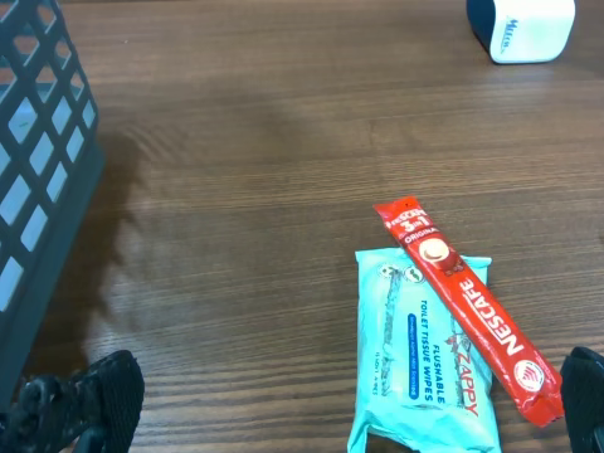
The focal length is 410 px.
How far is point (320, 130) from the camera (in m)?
0.368
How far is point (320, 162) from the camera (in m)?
0.341
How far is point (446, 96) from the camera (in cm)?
40.9
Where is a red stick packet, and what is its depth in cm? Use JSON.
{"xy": [530, 378], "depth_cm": 19.8}
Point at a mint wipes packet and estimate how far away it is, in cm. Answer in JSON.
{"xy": [423, 404], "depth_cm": 18.9}
